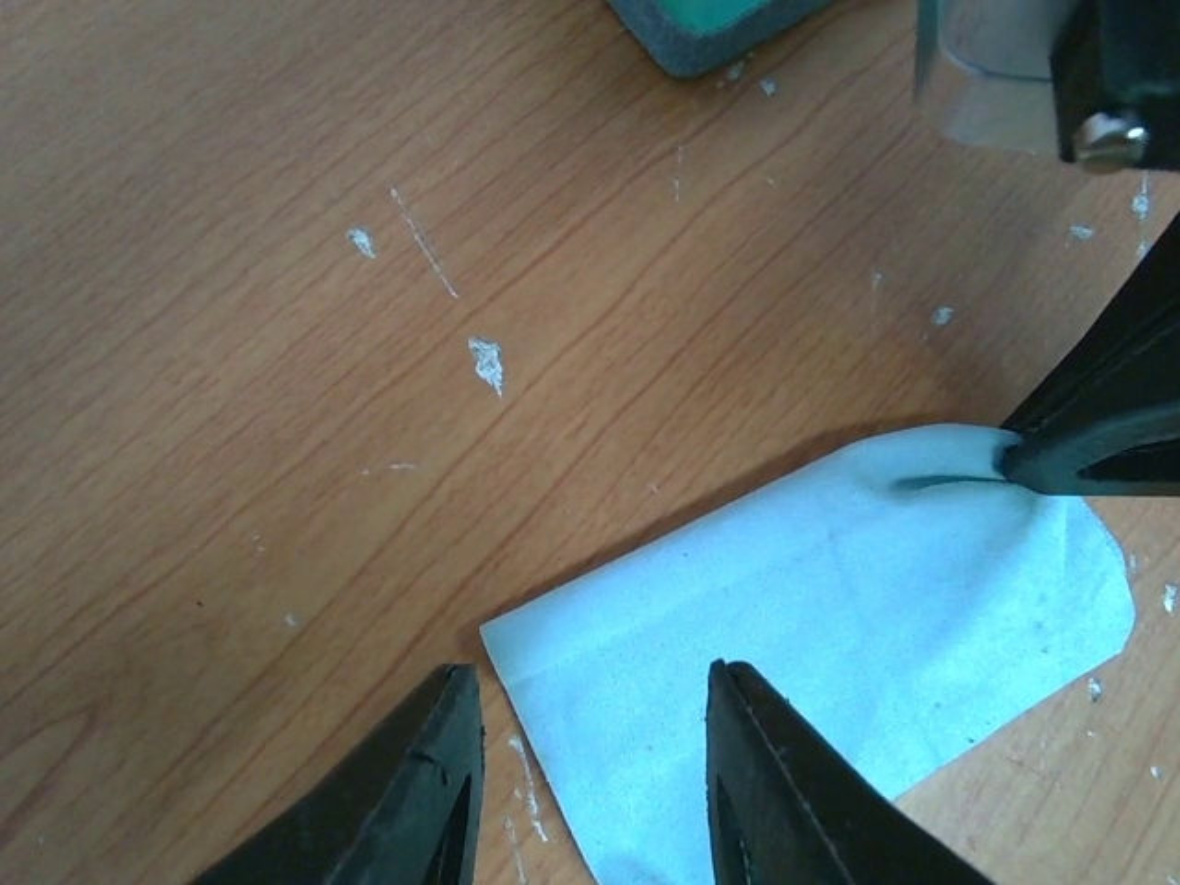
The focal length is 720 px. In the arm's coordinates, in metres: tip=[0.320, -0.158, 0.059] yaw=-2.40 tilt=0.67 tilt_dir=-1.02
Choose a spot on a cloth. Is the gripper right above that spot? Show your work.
Cloth: pixel (832, 627)
Where the gripper would land: (557, 676)
Offset right in the image ≈ 0.059 m
Offset up in the image ≈ 0.010 m
Image right, in the arm's axes = (cos(yaw), sin(yaw)) = (cos(-2.40), sin(-2.40)) = (-0.737, -0.675)
Image up, in the arm's axes = (-sin(yaw), cos(yaw)) = (0.675, -0.737)
Move = offset right * image right + offset up * image up = 0.059 * (-0.737, -0.675) + 0.010 * (0.675, -0.737) = (-0.037, -0.047) m
Target = tip + move = (0.320, -0.158) + (-0.037, -0.047) = (0.283, -0.205) m
Length of the move = sqrt((-0.037)^2 + (-0.047)^2) = 0.060 m
Lined up (within 0.02 m)? 0.060 >= 0.02, so no
